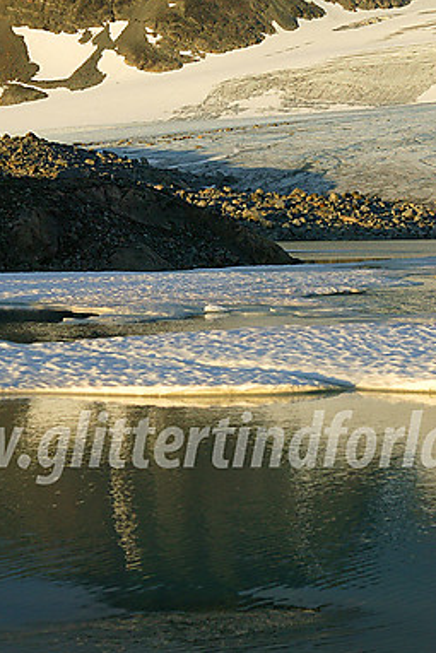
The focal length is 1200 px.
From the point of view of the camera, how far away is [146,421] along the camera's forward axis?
1205 centimetres

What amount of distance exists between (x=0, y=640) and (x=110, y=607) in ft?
2.39

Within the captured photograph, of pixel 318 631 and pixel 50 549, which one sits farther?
pixel 50 549

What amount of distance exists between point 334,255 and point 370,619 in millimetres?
31766

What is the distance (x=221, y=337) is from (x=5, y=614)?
1070 cm

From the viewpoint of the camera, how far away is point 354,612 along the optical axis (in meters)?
6.70

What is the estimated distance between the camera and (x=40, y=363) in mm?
15209

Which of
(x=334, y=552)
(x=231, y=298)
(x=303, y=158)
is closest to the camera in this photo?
(x=334, y=552)

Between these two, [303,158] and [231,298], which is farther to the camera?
[303,158]

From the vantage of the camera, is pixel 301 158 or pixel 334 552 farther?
pixel 301 158

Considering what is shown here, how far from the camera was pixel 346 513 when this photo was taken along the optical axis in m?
8.76

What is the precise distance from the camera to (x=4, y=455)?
10.7m

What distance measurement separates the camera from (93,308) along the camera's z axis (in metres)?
22.6

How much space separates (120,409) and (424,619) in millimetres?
6561

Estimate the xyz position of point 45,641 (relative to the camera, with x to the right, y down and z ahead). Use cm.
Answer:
(-87, 159, 629)

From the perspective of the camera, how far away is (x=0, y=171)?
4142 centimetres

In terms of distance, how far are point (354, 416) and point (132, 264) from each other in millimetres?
20974

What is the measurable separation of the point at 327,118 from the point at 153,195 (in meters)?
36.0

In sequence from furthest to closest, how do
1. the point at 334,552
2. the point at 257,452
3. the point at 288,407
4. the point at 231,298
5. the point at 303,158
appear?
the point at 303,158 > the point at 231,298 > the point at 288,407 > the point at 257,452 > the point at 334,552

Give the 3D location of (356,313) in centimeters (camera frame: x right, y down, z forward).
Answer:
(244, -23, 2124)

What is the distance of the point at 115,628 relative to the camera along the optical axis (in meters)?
6.50

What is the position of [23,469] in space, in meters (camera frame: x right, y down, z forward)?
(-1.62, 1.18, 10.20)

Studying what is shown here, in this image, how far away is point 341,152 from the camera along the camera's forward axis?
59.7 m
